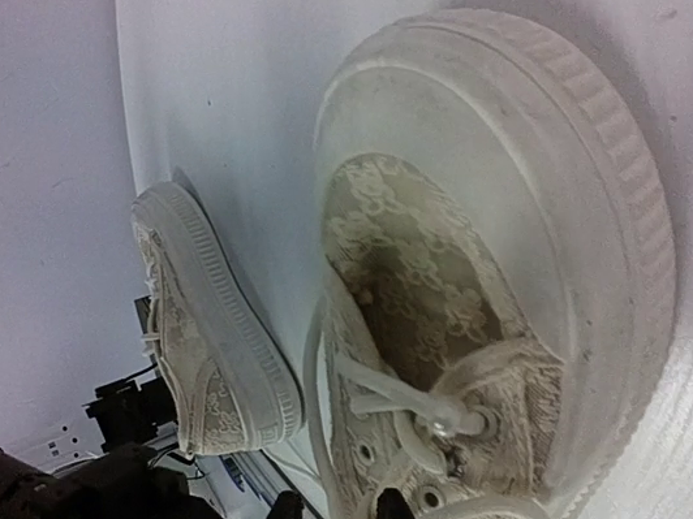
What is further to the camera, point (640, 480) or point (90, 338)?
point (90, 338)

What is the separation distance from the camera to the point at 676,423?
0.10 meters

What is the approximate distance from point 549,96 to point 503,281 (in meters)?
0.04

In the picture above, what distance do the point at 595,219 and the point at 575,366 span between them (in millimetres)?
28

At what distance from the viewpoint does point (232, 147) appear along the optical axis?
0.912 ft

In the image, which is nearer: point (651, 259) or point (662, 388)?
point (651, 259)

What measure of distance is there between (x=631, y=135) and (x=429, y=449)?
0.285 ft

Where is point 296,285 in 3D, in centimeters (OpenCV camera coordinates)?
(-2.9, 1.5, 25.8)

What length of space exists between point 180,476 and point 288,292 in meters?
0.13

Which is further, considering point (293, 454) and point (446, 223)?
point (293, 454)

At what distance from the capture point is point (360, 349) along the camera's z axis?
0.396 ft

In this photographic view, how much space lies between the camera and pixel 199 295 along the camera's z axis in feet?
1.03

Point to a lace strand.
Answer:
[313,396]

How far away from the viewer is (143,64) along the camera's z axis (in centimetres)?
41.6

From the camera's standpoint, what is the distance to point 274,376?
0.960 feet

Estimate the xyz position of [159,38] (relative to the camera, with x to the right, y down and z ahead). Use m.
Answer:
(-0.170, -0.204, 0.353)

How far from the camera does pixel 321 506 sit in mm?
345

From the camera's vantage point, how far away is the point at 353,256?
4.88 inches
